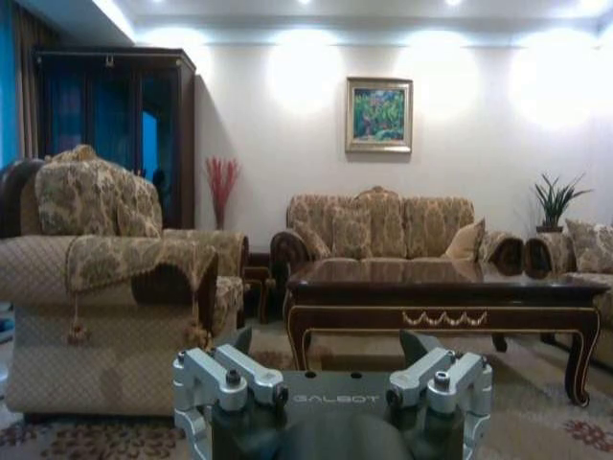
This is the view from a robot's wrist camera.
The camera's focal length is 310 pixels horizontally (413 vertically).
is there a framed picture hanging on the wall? yes, there is
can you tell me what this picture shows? it's a living room with patterned sofas around a dark wooden coffee table, seen from behind a silver and black gripper.
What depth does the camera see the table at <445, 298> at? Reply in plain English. The depth is 1.61 m.
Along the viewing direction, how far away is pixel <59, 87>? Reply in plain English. It's 3.23 m away.
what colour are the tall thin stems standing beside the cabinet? the stems are red.
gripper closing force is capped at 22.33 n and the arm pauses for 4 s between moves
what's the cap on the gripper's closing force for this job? 22.33 n
